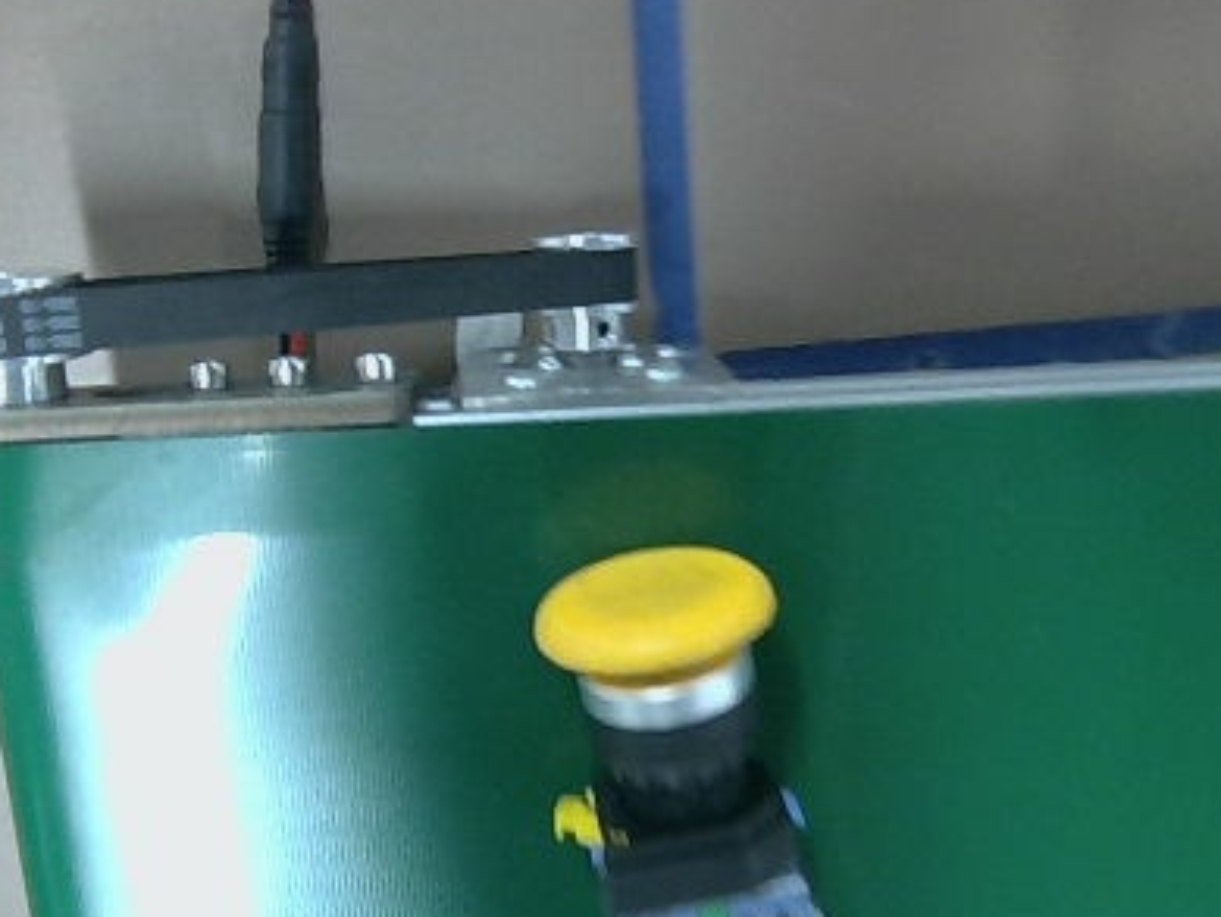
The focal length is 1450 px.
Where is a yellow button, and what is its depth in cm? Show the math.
Pixel: (643, 618)
Opposite edges: (536, 616), (774, 616)
Apparent span = 774 - 536 = 238 px
Actual span ≈ 4.1 cm
Distance from the camera = focal length · actual span / apparent span = 1450 · 4.1 / 238 = 25.0 cm
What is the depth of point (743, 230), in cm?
31.0
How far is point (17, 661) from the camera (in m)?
0.26
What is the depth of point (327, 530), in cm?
25.2
